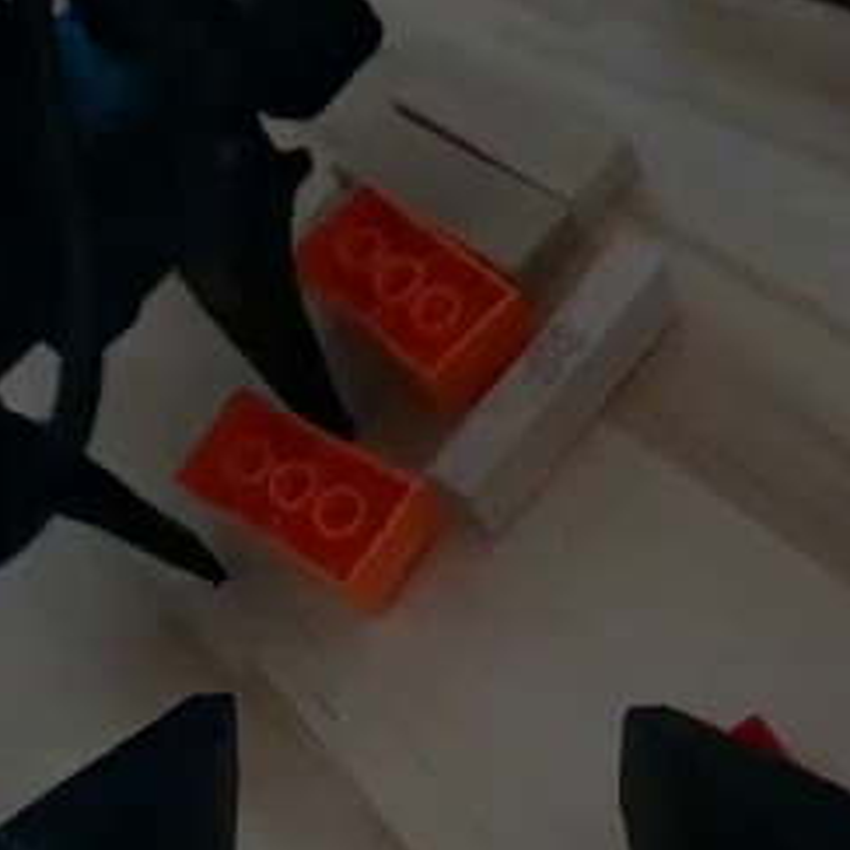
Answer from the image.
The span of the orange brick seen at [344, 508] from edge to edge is 3.1cm.
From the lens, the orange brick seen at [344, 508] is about 28.4cm away.
